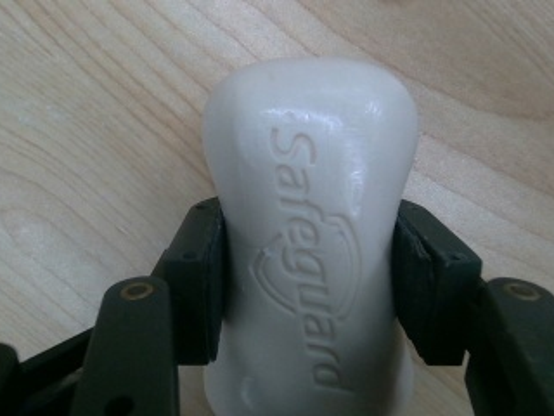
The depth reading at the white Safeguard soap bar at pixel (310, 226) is 7.7 centimeters.
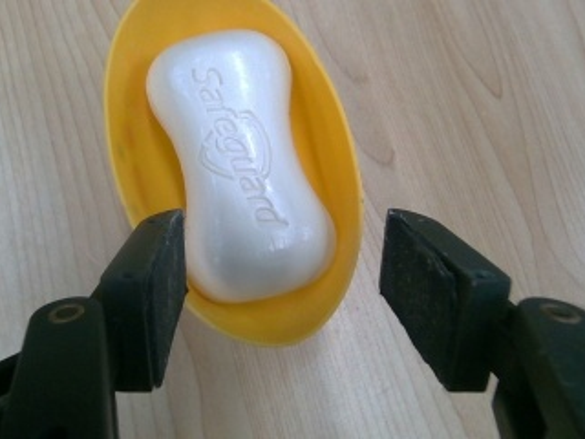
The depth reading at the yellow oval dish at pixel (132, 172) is 13.1 centimeters.
